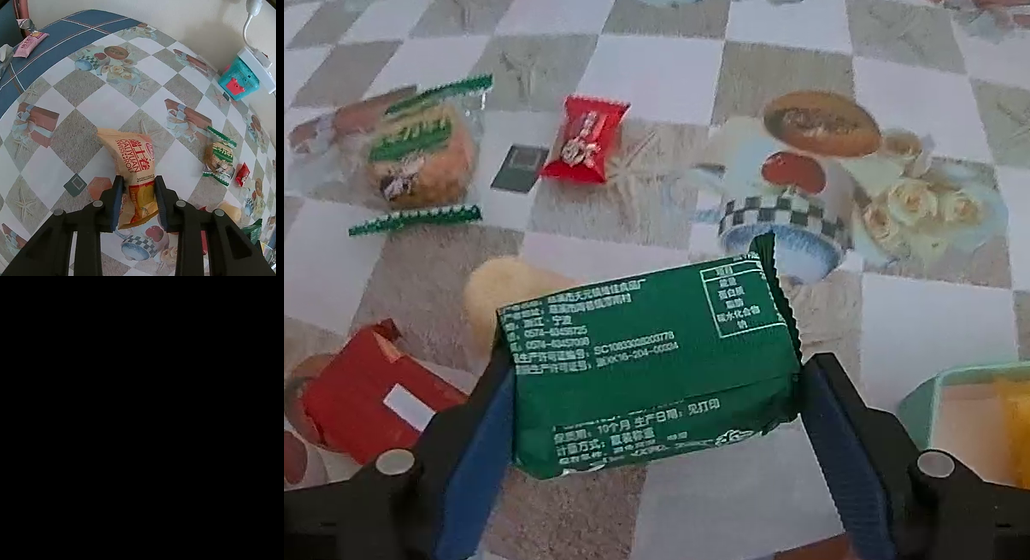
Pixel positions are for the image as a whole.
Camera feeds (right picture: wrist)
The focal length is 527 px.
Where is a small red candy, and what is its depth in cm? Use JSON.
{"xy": [582, 139], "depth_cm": 21.0}
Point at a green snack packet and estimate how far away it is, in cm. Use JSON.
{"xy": [650, 370], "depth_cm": 10.9}
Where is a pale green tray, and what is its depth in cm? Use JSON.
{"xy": [932, 387], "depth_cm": 13.2}
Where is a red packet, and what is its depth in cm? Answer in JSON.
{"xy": [366, 391], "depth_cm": 14.9}
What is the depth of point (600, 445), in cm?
10.4
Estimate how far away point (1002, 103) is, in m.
0.226
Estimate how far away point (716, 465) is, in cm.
15.4
